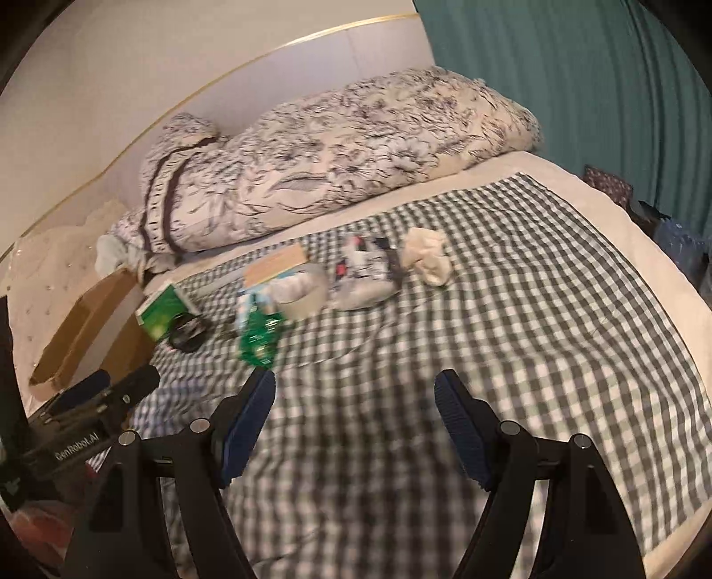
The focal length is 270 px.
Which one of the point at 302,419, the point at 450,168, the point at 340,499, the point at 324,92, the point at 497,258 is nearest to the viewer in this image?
the point at 340,499

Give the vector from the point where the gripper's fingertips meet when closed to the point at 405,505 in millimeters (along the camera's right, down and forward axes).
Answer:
(33, 108, 22)

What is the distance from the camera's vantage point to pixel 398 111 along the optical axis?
545mm

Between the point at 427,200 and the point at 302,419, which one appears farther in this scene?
the point at 427,200

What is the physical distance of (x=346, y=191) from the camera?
1.732 feet

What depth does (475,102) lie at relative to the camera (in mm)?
514

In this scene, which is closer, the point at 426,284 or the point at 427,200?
the point at 426,284

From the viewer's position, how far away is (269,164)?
20.83 inches

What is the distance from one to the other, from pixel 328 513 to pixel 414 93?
0.812m

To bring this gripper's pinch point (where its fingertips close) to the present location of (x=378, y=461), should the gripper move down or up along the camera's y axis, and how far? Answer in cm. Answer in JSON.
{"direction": "down", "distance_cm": 8.9}

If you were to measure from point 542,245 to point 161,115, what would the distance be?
1714 mm

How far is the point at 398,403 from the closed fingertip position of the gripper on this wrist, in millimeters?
107

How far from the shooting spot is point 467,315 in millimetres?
260

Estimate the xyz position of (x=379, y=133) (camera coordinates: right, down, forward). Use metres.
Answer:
(0.051, -0.361, 0.523)

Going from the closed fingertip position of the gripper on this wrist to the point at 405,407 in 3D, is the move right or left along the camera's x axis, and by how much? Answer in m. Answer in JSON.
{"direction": "right", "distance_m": 0.039}

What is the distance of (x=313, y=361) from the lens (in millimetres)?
284

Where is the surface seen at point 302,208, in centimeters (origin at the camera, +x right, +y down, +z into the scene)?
(-11.1, -18.9, 54.3)

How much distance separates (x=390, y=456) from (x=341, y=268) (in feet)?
0.799

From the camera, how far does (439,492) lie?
0.494ft

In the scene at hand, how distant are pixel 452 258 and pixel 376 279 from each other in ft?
0.374

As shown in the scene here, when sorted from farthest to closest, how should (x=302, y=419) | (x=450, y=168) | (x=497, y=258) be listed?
(x=450, y=168)
(x=497, y=258)
(x=302, y=419)

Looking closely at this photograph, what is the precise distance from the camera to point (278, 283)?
1.111 feet

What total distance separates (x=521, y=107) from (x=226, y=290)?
0.899 metres

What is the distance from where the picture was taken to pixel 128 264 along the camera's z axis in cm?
64.4

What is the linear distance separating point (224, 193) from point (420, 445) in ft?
1.952

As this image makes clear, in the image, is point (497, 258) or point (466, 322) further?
point (497, 258)

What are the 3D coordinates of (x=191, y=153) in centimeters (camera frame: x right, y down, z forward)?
(-48.1, -42.4, 61.7)
